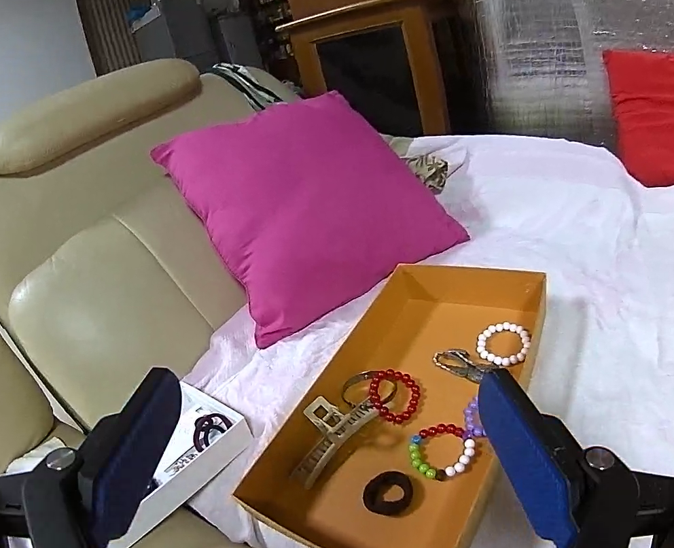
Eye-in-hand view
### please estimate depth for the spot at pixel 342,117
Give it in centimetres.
70.7 cm

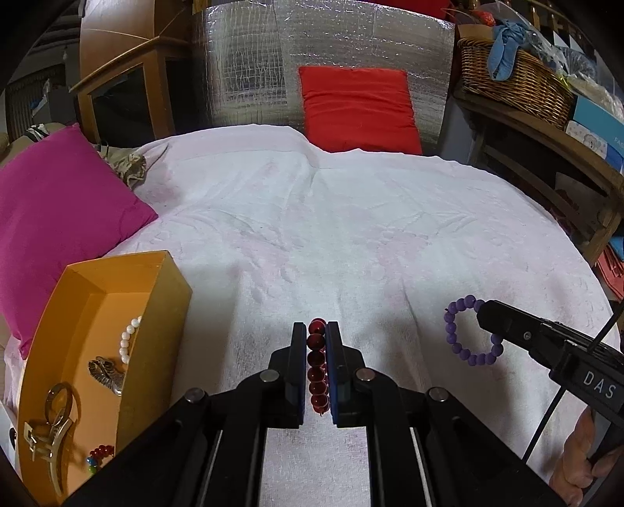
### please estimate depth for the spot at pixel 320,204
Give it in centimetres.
36.5 cm

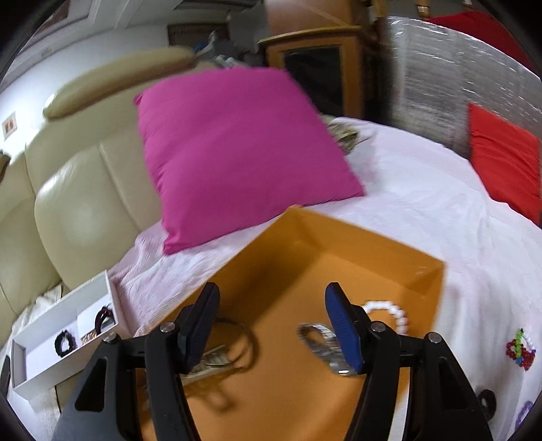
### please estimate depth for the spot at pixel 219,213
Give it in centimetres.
30.0 cm

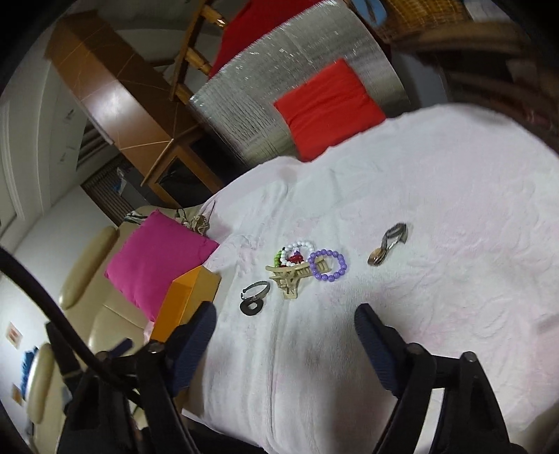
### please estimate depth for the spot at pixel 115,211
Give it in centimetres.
361.7 cm

